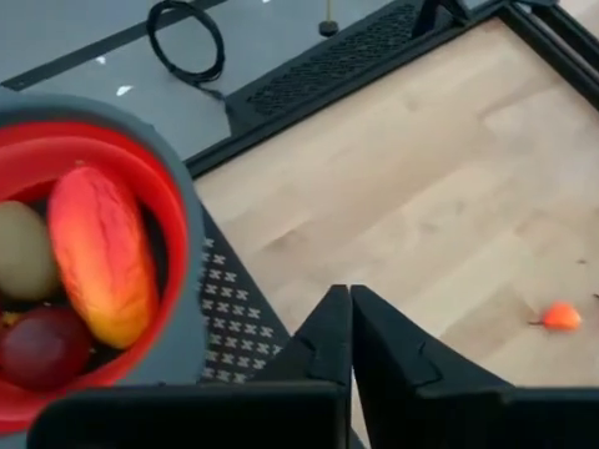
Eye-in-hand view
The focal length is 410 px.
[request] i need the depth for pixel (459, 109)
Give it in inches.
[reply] approx. 21.0 inches
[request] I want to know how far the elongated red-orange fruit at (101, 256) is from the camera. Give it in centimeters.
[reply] approx. 23.7 centimeters
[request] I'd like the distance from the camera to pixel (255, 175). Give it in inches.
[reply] approx. 19.0 inches
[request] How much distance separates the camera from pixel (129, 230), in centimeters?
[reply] approx. 24.8 centimeters
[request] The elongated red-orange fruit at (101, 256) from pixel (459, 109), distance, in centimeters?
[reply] approx. 47.6 centimeters
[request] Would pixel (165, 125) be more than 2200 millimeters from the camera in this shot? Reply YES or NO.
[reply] NO
